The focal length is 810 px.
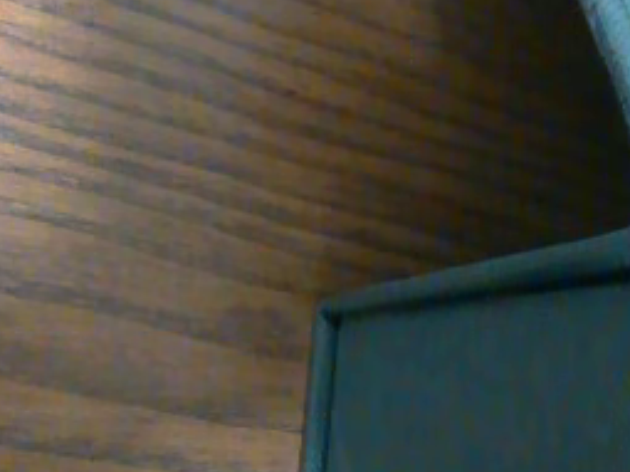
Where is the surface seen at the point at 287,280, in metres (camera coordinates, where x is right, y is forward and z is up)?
(-0.004, 0.140, -0.008)

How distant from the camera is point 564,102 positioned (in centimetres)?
17.1

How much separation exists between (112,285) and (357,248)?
0.04 metres

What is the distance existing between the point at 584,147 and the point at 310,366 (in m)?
0.08

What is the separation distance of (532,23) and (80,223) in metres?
0.10

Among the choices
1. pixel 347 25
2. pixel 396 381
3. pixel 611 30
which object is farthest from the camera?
pixel 347 25

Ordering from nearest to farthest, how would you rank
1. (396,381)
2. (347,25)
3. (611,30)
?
(611,30), (396,381), (347,25)

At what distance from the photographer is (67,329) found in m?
0.12

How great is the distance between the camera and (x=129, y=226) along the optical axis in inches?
5.17

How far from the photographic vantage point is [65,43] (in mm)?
132

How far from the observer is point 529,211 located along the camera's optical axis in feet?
0.54

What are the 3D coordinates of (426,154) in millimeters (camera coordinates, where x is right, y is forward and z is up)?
(22, 155, 16)

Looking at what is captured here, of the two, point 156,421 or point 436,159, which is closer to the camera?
point 156,421

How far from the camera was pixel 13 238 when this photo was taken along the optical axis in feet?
0.41

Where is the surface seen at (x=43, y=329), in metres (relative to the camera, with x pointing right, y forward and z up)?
(-0.040, 0.124, -0.014)

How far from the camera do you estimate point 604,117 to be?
176 millimetres

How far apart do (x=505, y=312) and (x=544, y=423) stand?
0.051 ft

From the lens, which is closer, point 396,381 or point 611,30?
point 611,30

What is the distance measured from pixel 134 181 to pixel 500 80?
77 millimetres

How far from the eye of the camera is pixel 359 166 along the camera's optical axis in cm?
14.9

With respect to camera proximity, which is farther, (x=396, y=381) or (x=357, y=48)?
(x=357, y=48)

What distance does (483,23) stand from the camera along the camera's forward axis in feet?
0.54

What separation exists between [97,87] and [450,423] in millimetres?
76
